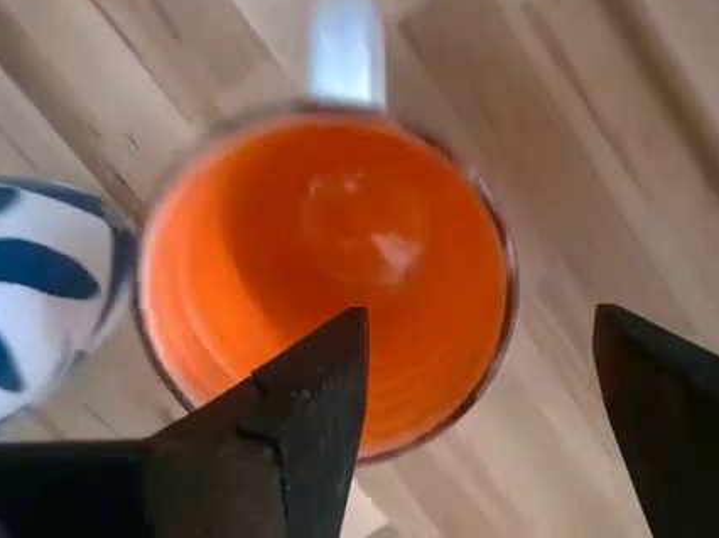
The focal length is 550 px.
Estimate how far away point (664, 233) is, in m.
0.23
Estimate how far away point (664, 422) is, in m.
0.08
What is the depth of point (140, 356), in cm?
23.6
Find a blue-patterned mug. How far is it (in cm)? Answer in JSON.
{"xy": [10, 250], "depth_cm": 15.0}
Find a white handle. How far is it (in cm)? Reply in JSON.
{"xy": [348, 29], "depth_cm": 21.3}
